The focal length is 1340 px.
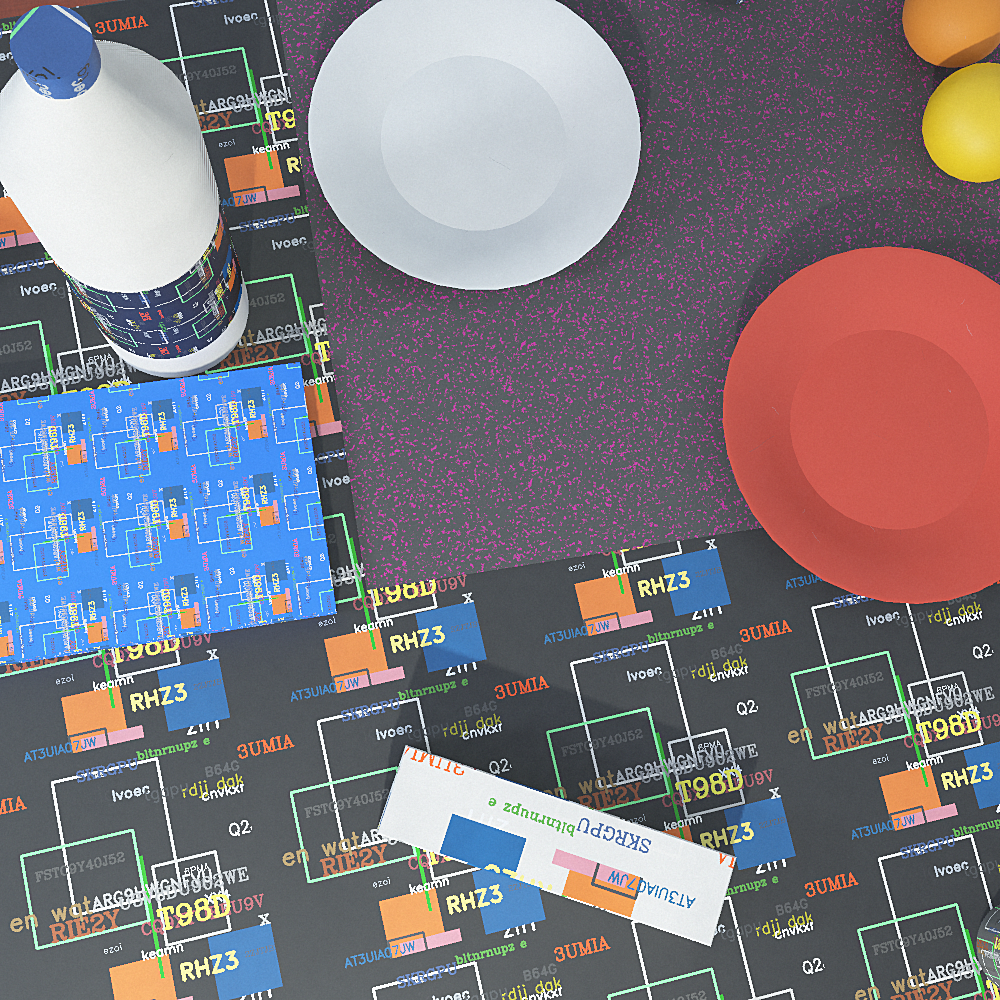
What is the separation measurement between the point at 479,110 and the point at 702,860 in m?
0.47

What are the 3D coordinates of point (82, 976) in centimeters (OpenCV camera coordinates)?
(-22.8, 26.0, 73.3)

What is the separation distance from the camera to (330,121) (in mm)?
814

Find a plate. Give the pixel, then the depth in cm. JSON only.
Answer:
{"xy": [474, 138], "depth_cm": 83.4}

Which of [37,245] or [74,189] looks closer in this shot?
[74,189]

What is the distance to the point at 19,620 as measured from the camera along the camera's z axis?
2.456ft

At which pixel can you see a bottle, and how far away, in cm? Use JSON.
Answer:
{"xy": [121, 193], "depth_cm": 55.6}

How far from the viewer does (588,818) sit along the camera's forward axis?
733mm

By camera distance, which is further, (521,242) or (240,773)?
(521,242)

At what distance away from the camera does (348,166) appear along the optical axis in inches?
32.04

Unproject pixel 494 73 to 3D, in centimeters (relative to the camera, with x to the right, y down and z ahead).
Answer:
(-0.3, -26.8, 84.3)

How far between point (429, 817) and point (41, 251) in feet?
1.33

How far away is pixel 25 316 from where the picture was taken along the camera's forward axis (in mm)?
794

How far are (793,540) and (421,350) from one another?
0.817 feet

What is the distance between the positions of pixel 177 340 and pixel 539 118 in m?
0.28

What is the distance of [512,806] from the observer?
73.0cm

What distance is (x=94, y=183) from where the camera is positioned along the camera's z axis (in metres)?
0.55

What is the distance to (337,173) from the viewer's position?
809mm

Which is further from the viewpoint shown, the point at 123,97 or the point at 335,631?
the point at 335,631
